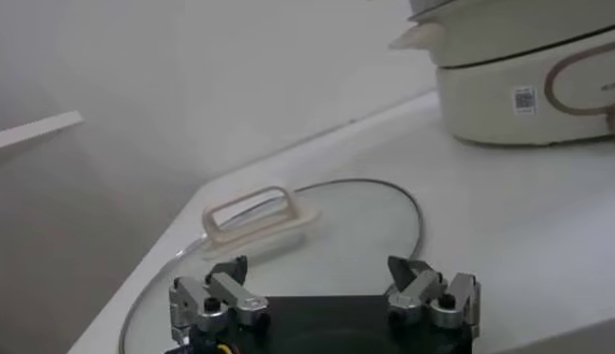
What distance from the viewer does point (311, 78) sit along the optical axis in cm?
69.6

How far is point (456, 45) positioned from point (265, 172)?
39.4 centimetres

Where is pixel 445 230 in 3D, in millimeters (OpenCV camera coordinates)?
(102, 40, 265)

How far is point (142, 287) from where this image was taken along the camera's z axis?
14.88 inches

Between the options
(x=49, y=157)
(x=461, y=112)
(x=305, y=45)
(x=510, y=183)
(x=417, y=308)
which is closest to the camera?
(x=417, y=308)

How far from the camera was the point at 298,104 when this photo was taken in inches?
28.14

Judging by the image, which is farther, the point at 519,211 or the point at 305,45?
the point at 305,45

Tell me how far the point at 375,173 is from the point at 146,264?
1.009 feet

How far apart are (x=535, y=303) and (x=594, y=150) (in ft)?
0.571

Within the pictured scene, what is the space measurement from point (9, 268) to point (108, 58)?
0.610m

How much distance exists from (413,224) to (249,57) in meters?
0.513

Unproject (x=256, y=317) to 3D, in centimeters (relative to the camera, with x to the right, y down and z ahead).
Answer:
(-2.2, 6.1, 15.2)

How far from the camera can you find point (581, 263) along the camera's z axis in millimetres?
192

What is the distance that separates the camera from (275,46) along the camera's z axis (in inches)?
26.55

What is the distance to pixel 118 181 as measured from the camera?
0.772m

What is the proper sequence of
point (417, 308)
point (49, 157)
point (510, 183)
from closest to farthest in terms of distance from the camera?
point (417, 308), point (510, 183), point (49, 157)

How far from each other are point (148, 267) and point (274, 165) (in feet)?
0.980

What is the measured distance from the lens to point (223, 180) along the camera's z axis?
0.719 metres

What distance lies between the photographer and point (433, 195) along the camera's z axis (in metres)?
0.321

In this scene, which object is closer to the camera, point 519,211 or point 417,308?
point 417,308

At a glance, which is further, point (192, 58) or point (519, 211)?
point (192, 58)

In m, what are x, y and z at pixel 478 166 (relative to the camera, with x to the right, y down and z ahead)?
(0.162, -0.010, 0.339)

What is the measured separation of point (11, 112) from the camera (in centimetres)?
71.3
